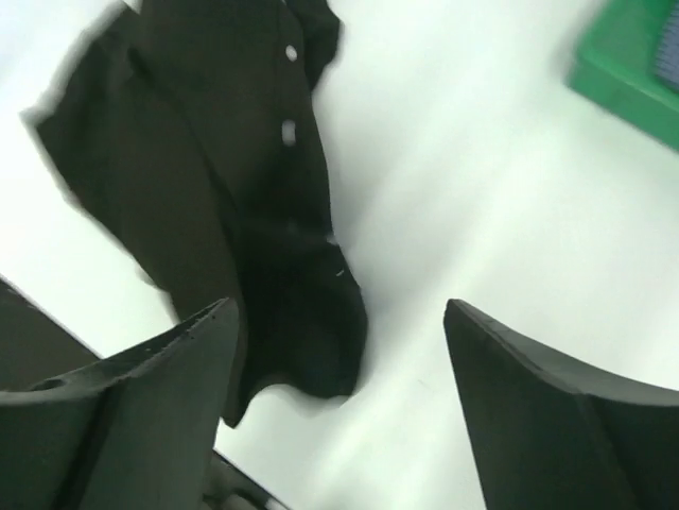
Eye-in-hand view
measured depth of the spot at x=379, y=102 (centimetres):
43.4
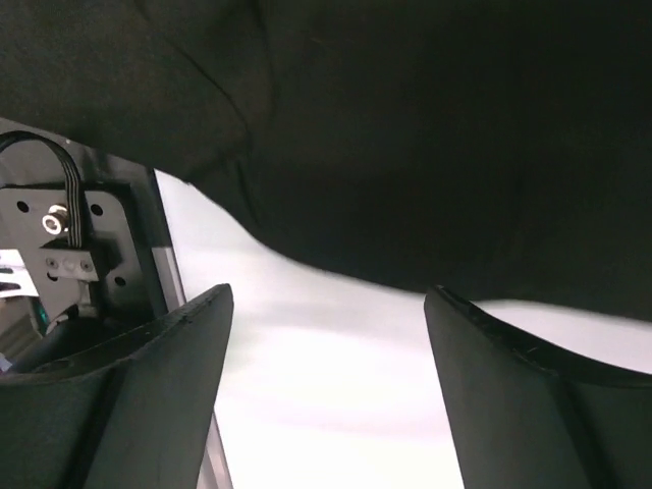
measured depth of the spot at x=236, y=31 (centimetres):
14.0
